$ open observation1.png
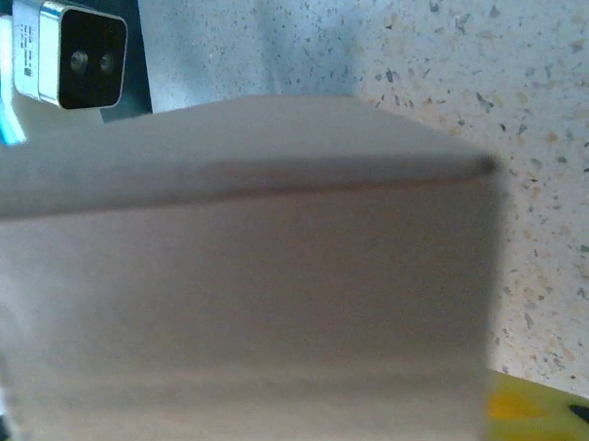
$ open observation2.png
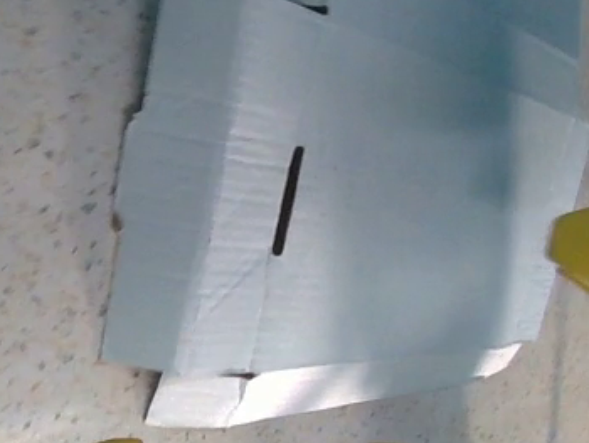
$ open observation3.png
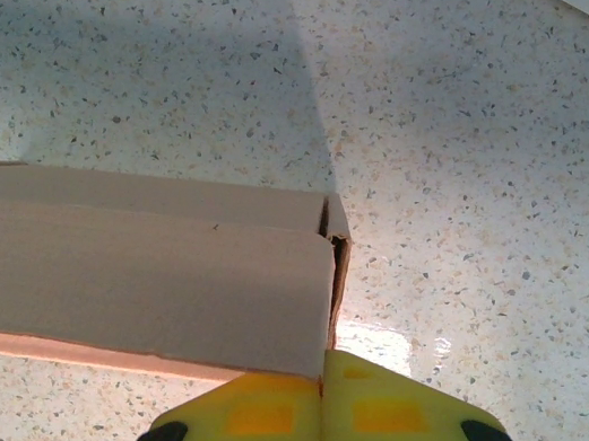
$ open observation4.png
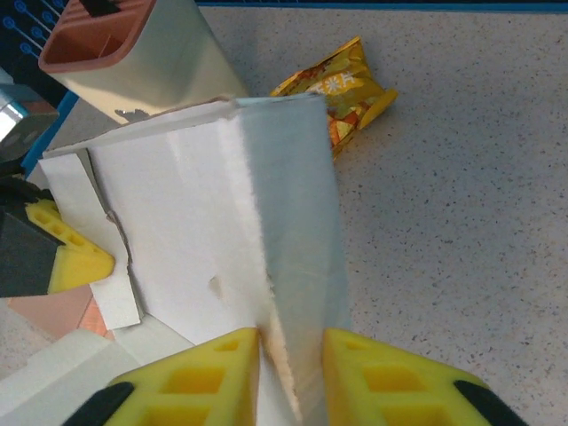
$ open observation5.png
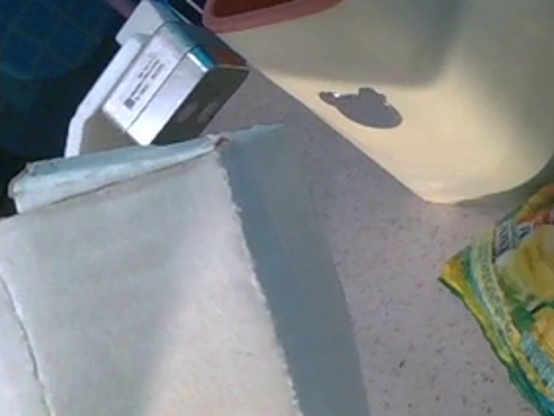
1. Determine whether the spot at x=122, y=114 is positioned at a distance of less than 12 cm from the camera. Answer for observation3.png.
No
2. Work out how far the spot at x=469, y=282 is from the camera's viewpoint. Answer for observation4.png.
31.4 cm
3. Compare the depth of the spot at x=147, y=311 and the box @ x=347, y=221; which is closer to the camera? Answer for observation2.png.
The spot at x=147, y=311
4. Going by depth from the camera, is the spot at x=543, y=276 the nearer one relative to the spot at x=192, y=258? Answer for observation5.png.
No
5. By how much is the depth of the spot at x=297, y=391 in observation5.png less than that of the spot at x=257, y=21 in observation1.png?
13.2 cm
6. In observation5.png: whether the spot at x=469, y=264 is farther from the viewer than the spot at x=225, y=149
Yes
